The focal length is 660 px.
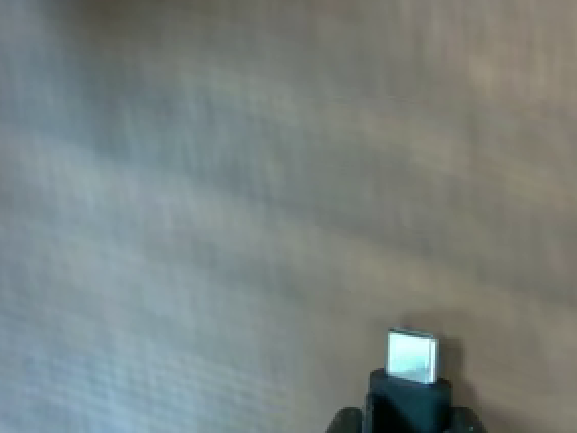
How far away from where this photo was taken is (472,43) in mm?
93

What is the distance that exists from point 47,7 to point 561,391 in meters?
0.099

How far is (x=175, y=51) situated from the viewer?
0.347 feet

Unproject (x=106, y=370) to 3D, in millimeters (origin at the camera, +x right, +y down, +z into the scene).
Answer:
(-28, 24, 111)

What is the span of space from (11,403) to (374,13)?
0.278 feet

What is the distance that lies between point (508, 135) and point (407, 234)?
0.069 feet

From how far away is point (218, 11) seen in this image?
104 millimetres

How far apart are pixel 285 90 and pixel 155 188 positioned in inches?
1.00

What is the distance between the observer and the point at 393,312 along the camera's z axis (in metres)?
0.098

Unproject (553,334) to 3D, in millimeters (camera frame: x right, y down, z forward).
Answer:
(39, 17, 92)

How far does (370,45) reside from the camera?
9.7 centimetres

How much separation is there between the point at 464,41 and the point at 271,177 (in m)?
0.035

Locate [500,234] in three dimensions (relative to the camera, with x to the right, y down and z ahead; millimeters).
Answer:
(31, 3, 94)

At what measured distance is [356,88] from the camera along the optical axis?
9.8 centimetres

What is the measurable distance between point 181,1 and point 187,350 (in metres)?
0.054

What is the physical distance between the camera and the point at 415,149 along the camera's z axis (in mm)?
96

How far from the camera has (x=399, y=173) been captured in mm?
97

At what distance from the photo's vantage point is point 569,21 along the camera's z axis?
0.293 feet
